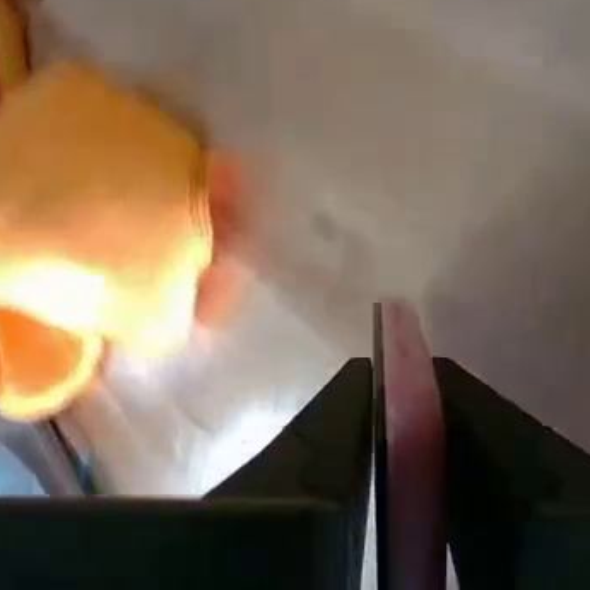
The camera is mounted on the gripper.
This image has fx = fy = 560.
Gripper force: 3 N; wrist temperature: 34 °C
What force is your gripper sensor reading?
My gripper force sensor reads 3 N.
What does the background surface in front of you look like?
A pale greyish surface, partly in shadow
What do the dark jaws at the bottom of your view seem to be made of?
Dark plastic or rubber
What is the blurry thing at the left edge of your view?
A brightly lit orange object
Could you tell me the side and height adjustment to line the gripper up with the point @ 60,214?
Left: 11 cm, up: 2 cm.
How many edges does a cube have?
Twelve edges
